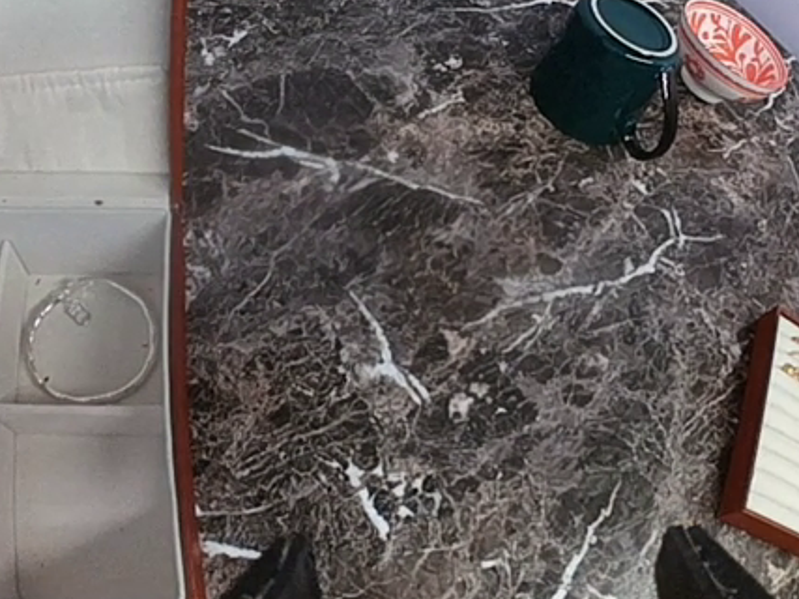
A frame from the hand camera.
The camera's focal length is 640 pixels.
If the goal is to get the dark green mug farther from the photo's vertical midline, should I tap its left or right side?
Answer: left
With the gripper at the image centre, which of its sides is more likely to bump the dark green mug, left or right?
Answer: right
